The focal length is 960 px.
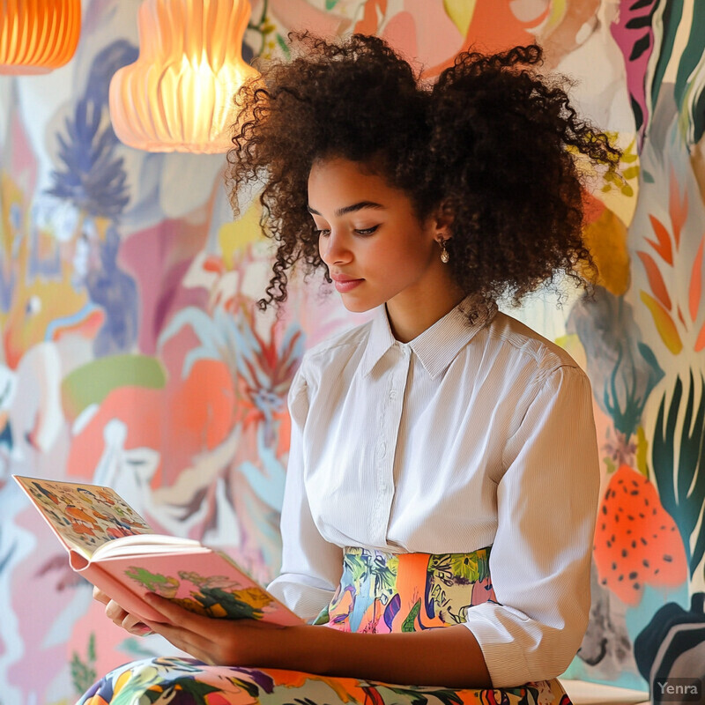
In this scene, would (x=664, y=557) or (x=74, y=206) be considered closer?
(x=664, y=557)

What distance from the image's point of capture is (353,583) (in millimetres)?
1603

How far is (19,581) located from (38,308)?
708mm

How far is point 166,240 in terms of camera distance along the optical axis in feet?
8.29

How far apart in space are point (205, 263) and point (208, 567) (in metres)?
1.51

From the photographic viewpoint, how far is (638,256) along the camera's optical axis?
6.16 ft

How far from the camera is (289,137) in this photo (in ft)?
5.34

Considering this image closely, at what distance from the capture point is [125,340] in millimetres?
2533

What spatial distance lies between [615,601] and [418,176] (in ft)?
3.18

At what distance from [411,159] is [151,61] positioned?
85 centimetres

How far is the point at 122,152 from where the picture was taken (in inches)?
98.5

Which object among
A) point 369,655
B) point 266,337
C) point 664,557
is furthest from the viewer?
point 266,337

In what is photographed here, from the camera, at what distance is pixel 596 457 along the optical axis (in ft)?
4.71

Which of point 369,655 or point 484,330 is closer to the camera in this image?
point 369,655

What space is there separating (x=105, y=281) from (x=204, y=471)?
56 cm

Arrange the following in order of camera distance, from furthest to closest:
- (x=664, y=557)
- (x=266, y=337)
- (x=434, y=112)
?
1. (x=266, y=337)
2. (x=664, y=557)
3. (x=434, y=112)

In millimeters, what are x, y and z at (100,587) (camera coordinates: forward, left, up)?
(1188, 310, -290)

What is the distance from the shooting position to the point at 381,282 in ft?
4.97

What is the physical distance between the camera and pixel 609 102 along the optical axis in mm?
1900

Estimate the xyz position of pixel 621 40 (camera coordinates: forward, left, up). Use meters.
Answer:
(1.88, -0.53, 0.61)

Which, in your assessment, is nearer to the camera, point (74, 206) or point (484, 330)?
point (484, 330)

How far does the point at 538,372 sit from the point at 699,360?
1.62ft

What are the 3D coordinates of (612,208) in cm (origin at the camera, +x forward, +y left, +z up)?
(192, -52, 29)
